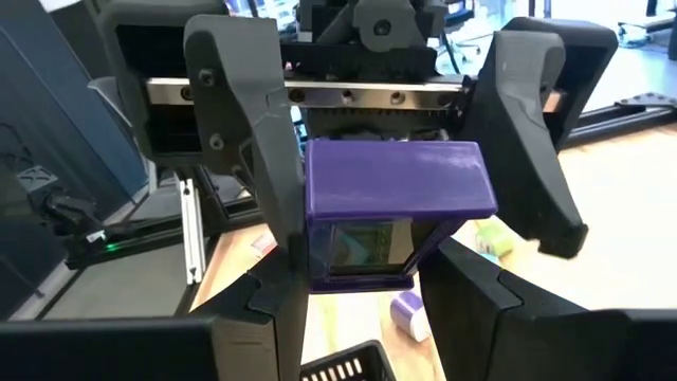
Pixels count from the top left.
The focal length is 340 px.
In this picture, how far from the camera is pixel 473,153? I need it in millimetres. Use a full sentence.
Measured from the camera, pixel 473,153 is 69 millimetres away.
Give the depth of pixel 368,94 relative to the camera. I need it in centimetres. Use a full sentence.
The estimated depth of pixel 368,94 from the camera is 13.6 centimetres.
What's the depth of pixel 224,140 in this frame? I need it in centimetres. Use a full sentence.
The camera is separated from pixel 224,140 by 12.6 centimetres.
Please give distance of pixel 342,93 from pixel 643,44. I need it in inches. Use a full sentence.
The direct distance between pixel 342,93 and pixel 643,44 works out to 166.9 inches.
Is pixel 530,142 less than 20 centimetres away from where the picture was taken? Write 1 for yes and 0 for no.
1
